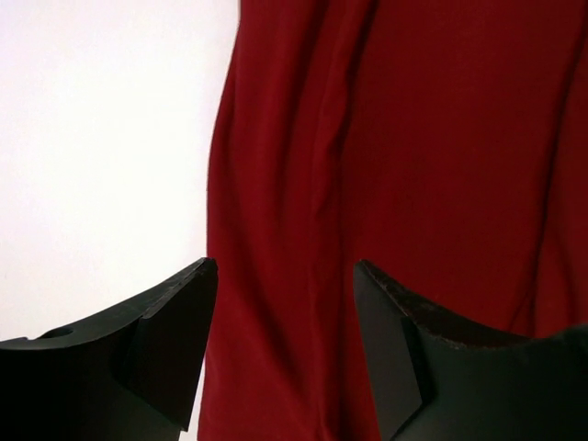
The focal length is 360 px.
### How much is the distance from the spot at pixel (226, 331) to the spot at pixel (96, 411)? (Unit: centimetres) A rough figure will do. Format: JSON
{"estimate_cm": 18}

### Report the depth difference of the spot at pixel (286, 386) with respect to the spot at pixel (96, 411). (Unit: centimetres) A rough figure will do. Format: JSON
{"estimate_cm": 17}

### Any idea how far the spot at pixel (286, 386) is from the spot at pixel (526, 166)? (Unit: centimetres) A rough figure will do. Format: JSON
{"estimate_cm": 19}

### How far off is the spot at pixel (224, 373) from whoever took this picture? (Unit: centimetres) A rough figure will do. Format: JSON
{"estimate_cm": 24}

### From the viewpoint of this shot, is the spot at pixel (461, 298) under 10cm away? Format: JSON
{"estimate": false}

### I'd like the distance from the camera to the spot at pixel (206, 66). (Unit: centimetres) A rough figure will do. Format: JSON
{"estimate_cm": 23}

### Tell me which of the spot at pixel (526, 166) and the spot at pixel (226, 331) is more distant from the lens. Format: JSON
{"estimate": "spot at pixel (226, 331)"}

